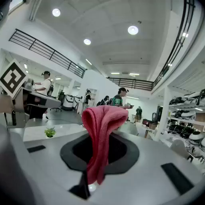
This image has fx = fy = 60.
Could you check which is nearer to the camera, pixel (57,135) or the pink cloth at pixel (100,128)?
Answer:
pink cloth at pixel (100,128)
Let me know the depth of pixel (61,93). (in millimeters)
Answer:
3396
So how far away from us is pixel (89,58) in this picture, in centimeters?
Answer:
477.6
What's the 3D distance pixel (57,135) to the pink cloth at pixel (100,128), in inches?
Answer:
22.9
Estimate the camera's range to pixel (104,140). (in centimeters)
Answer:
8.0
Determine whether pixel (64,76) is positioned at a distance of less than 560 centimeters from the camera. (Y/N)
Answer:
Y.
